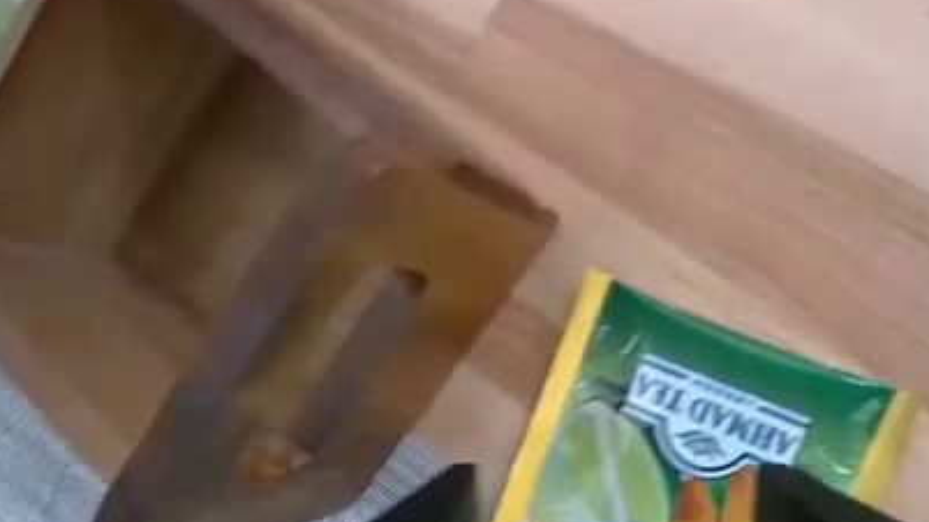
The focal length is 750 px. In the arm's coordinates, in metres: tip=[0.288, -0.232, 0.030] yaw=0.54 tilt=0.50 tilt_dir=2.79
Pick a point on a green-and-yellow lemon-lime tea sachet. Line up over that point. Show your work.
Green-and-yellow lemon-lime tea sachet: pixel (680, 518)
Spot straight below the gripper: (680, 462)
Gap right in the picture: about 0.001 m
Gap up in the picture: about -0.011 m
Picture right, in the arm's axes = (cos(yaw), sin(yaw)) = (cos(0.54), sin(0.54)) = (0.858, 0.514)
Picture up, in the arm's axes = (-sin(yaw), cos(yaw)) = (-0.514, 0.858)
Move = gap right * picture right + gap up * picture up = 0.001 * (0.858, 0.514) + (-0.011) * (-0.514, 0.858) = (0.007, -0.009) m
Goal = tip + move = (0.288, -0.232) + (0.007, -0.009) = (0.295, -0.241) m
Distance to move = sqrt(0.007^2 + (-0.009)^2) = 0.011 m
Lined up already (within 0.02 m)? 0.011 < 0.02, so yes
